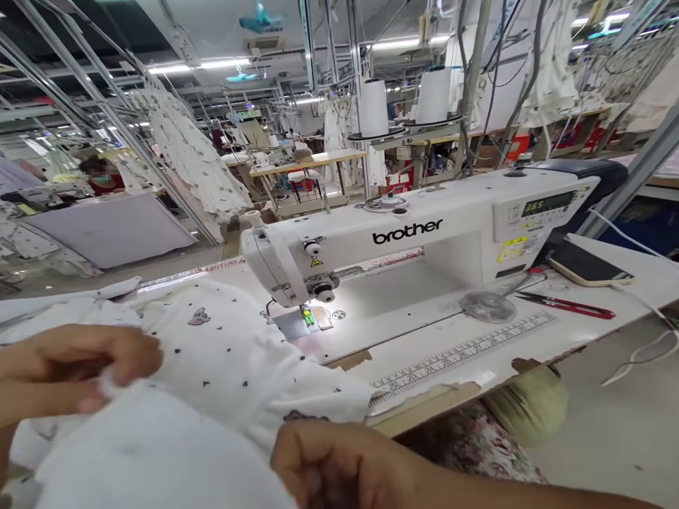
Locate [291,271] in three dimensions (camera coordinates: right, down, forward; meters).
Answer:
(-0.053, 0.024, 0.240)

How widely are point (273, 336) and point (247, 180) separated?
139.94 inches

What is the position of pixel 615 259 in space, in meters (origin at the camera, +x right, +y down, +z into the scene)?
(0.497, 0.013, 0.411)

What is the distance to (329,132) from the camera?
245.0 centimetres

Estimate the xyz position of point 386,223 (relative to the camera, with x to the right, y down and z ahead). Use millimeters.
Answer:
(52, -46, 247)

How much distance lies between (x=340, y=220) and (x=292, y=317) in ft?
0.807

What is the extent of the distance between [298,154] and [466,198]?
7.021ft

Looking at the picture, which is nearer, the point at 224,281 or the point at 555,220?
the point at 555,220

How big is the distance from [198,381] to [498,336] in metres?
0.418

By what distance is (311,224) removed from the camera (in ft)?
0.842

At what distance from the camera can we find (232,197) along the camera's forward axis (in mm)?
2151

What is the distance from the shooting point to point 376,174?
257.7 centimetres

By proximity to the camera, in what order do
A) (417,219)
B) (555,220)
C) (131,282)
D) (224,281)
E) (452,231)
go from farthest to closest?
(131,282) > (224,281) > (555,220) > (452,231) > (417,219)

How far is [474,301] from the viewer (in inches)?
13.99

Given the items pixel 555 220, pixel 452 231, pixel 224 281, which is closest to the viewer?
pixel 452 231

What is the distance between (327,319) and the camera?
366 millimetres

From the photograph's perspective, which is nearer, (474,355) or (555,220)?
(474,355)

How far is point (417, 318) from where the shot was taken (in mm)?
349

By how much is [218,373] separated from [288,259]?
0.825ft

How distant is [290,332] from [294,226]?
9.15 inches

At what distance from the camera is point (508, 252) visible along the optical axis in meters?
0.353

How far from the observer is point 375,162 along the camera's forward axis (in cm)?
242.8
